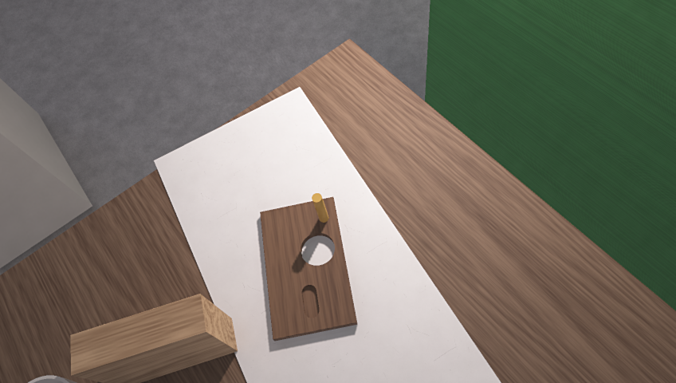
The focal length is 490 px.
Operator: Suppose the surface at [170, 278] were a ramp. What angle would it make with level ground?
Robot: approx. 0 degrees
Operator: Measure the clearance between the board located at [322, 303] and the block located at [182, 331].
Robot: approx. 4.9 cm
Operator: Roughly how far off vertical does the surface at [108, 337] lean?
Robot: approx. 90 degrees
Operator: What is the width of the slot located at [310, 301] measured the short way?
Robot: approx. 1.9 cm
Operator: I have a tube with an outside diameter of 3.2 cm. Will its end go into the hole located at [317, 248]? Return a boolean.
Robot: true
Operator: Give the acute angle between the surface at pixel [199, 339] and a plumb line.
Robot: approx. 0 degrees
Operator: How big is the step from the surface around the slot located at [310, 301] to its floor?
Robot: approx. 0.5 cm
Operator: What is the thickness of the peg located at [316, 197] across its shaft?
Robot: approx. 1.3 cm
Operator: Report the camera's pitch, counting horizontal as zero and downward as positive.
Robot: approx. 61 degrees
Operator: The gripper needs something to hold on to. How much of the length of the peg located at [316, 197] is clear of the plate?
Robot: approx. 6.3 cm
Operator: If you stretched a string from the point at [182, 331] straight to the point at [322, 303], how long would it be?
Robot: approx. 17.8 cm
